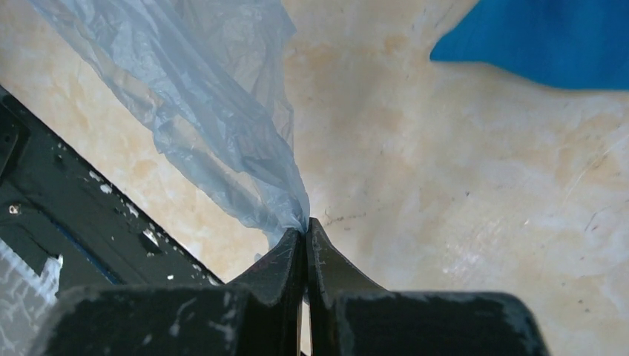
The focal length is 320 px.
* **depth of the spot at (599, 164):** 0.176 metres
* **the spot at (436, 82) to the spot at (423, 43) straight line:** 0.026 metres
* **distant one of the spot at (16, 294), the spot at (423, 43):** The spot at (16, 294)
* **depth at the spot at (113, 179):** 0.270 metres
* **estimated depth of the spot at (254, 225):** 0.230 metres
* **range the spot at (16, 294) to the spot at (113, 179):** 0.155 metres
* **camera-to-spot at (517, 237) distance:** 0.189 metres
* **the spot at (436, 82) distance from viewpoint:** 0.198 metres
